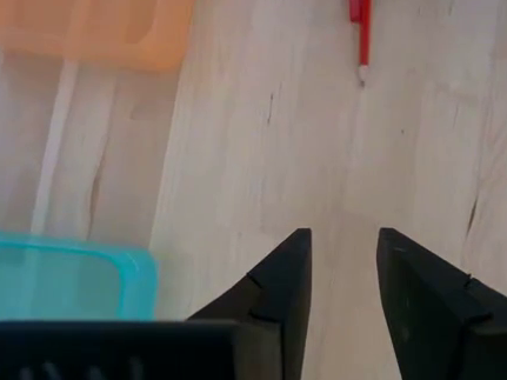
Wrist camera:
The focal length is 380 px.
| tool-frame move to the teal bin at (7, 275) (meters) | left: 0.24; down: 0.11; forward: 0.15 |
